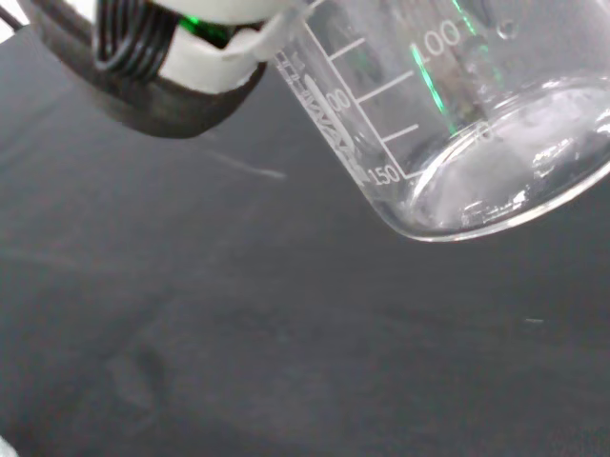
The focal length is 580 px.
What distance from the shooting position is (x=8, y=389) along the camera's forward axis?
0.849 feet

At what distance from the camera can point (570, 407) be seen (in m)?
0.188

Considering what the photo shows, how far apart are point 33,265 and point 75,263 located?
28 mm

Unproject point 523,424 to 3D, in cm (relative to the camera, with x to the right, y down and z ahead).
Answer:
(6.9, 6.3, 18.8)

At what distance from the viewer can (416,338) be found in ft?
0.734

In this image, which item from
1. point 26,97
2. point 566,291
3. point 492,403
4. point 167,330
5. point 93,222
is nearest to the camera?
point 492,403

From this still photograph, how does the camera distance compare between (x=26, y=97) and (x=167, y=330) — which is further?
(x=26, y=97)

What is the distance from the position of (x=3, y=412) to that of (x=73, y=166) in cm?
20.2

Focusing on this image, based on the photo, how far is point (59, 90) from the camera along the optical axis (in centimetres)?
52.3

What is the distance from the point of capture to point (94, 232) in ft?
1.102

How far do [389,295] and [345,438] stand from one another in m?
0.065

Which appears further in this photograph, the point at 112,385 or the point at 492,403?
the point at 112,385

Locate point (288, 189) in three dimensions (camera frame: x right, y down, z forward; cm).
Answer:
(-1.1, -2.2, 32.0)

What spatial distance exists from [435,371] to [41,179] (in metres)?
0.310

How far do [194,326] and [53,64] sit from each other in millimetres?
436

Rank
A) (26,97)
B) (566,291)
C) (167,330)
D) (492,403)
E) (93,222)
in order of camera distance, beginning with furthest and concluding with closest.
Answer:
1. (26,97)
2. (93,222)
3. (167,330)
4. (566,291)
5. (492,403)

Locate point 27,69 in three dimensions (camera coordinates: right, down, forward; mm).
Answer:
(-281, -160, 590)

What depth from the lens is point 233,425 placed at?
0.215 m

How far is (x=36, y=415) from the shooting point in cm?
24.3

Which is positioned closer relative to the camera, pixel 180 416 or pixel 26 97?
pixel 180 416

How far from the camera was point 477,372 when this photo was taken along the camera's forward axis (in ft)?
0.676

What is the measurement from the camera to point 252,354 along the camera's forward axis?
23.8 cm

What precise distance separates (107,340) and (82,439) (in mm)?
50
